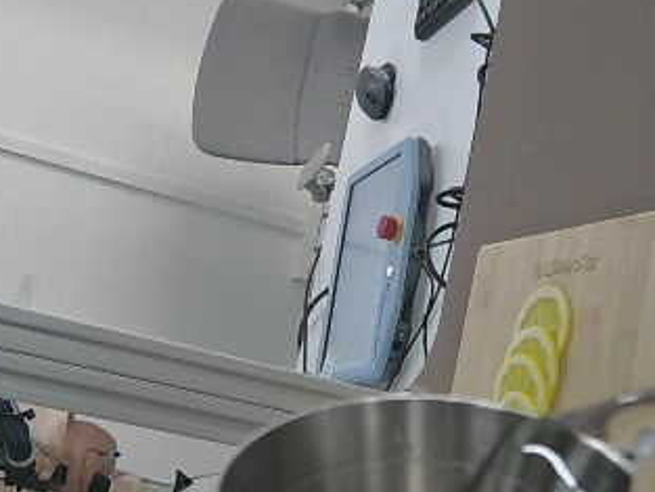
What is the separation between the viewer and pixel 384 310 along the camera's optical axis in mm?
1102

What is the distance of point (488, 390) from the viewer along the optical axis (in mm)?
640

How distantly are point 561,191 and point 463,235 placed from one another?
13.8 centimetres

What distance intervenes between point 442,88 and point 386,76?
198 mm

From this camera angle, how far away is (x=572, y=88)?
677 millimetres

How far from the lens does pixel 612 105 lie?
0.622 m

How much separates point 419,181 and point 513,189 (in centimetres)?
40.8

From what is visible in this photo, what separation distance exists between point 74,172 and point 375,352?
1.742 m

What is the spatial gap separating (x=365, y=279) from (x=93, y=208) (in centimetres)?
161.5

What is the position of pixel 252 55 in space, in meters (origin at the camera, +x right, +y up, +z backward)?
(-0.181, 0.459, -2.367)

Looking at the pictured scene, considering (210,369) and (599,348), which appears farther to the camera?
(210,369)

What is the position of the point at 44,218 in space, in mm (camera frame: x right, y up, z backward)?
(-752, 72, -2604)

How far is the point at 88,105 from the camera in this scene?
8.795 ft

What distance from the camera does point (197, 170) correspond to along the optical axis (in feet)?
9.022

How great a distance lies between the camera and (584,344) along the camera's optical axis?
0.552 meters

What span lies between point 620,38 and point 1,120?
7.346 ft

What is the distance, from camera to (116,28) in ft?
8.985

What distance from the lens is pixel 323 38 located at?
240.6 centimetres

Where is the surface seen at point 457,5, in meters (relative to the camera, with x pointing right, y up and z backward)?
(0.158, 0.294, -1.198)
